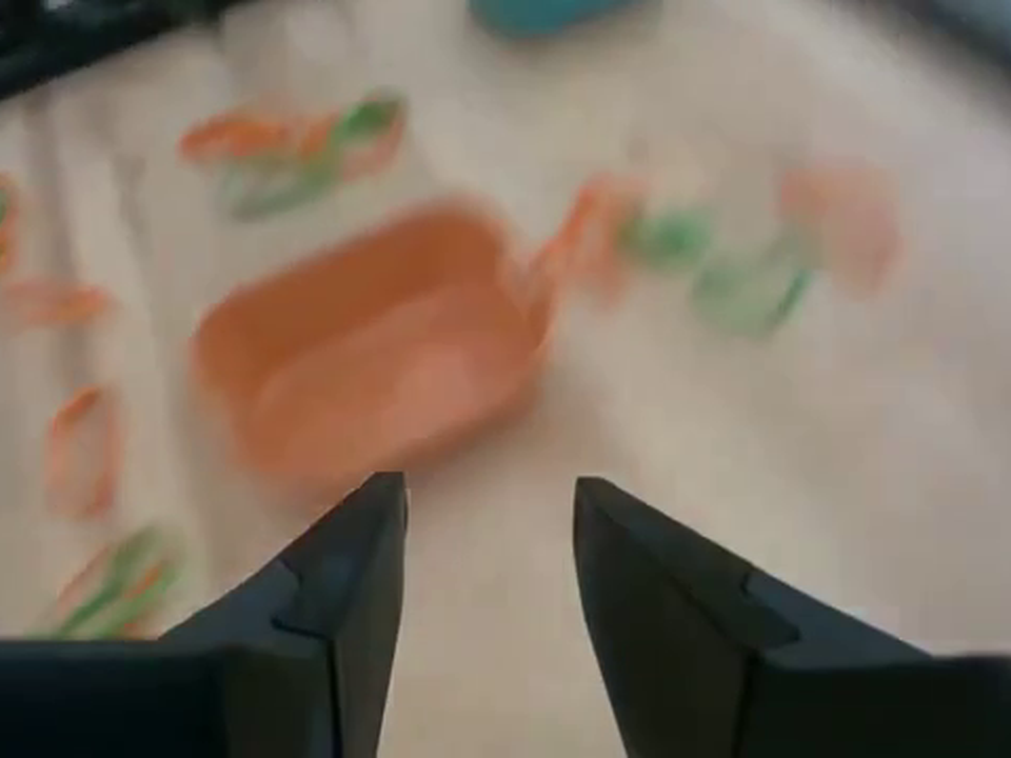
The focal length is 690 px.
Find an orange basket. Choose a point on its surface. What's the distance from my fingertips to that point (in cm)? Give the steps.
Where the fingertips would meet: at (496, 498), depth ≈ 10.9 cm
Orange basket: at (369, 356), depth ≈ 36.2 cm
Ahead = object depth - fingertip depth = 36.2 - 10.9 = 25.3 cm
Right of the fingertips ≈ -4.2 cm
Down from the fingertips ≈ -3.2 cm
Distance = √(ahead² + right² + down²) = √(25.3² + (-4.2)² + (-3.2)²) = 25.8 cm
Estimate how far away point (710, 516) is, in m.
0.293
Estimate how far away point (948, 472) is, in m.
0.286
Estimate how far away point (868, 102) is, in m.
0.401
